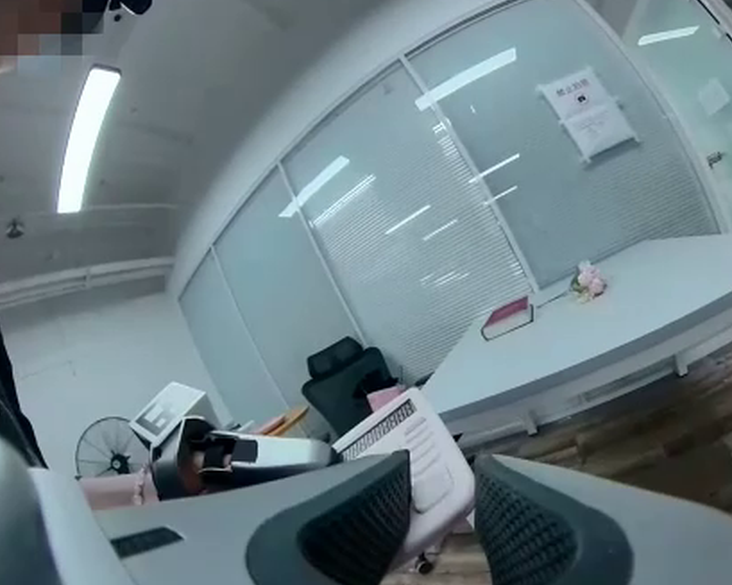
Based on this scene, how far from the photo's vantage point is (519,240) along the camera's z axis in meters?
1.291

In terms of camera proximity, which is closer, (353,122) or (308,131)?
(353,122)

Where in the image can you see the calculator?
(414, 460)

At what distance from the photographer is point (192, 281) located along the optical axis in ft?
9.685

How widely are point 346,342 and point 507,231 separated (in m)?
1.191

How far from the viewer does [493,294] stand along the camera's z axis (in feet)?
4.555

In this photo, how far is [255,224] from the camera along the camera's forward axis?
7.505ft

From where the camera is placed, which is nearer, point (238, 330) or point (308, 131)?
point (308, 131)

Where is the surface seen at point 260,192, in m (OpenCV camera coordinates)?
(-0.881, -0.815, 2.225)

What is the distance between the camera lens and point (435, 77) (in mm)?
1425

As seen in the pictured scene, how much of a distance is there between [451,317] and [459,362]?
762mm

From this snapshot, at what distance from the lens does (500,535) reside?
0.063 meters

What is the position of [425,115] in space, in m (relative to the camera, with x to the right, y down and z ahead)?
(0.302, -1.076, 1.482)

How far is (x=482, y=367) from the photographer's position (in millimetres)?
629

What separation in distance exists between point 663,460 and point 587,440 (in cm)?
41.3

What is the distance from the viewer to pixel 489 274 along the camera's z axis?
138.8 cm

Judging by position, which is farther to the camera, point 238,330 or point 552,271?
point 238,330

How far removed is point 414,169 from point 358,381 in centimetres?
127.3
